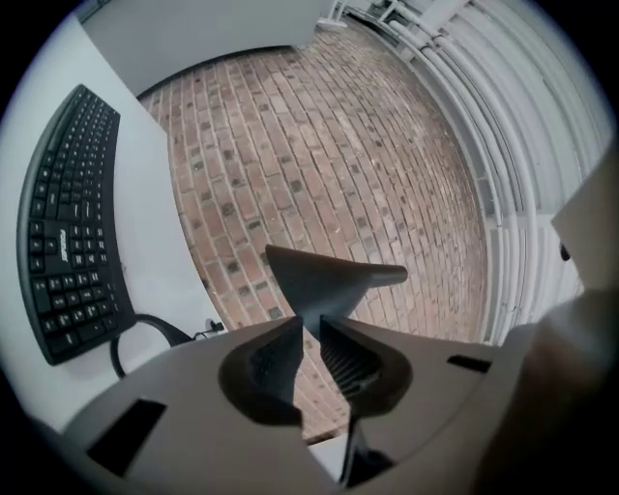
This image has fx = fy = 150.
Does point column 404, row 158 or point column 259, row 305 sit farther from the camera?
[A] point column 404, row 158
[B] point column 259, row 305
[A]
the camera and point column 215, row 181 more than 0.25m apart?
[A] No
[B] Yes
[B]
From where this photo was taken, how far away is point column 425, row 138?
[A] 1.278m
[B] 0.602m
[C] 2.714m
[B]
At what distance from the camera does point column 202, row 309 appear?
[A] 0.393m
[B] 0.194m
[A]
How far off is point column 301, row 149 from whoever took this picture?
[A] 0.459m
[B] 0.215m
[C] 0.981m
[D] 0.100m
[A]
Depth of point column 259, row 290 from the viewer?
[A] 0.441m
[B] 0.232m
[A]
